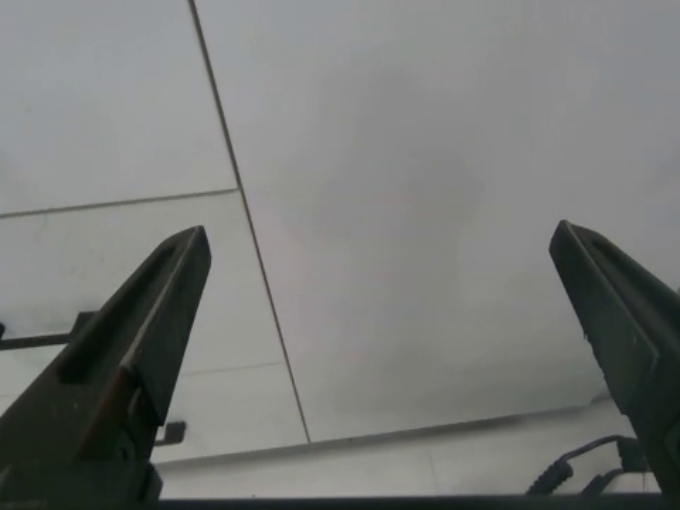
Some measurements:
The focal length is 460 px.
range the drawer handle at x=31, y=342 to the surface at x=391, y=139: 0.323 m
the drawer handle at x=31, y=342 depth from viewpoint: 0.373 m
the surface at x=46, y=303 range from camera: 0.364 m
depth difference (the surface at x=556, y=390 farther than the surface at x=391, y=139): 0.324 m
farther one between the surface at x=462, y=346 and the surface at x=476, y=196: the surface at x=462, y=346
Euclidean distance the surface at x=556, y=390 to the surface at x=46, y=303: 0.585 m
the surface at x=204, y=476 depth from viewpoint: 0.713 m
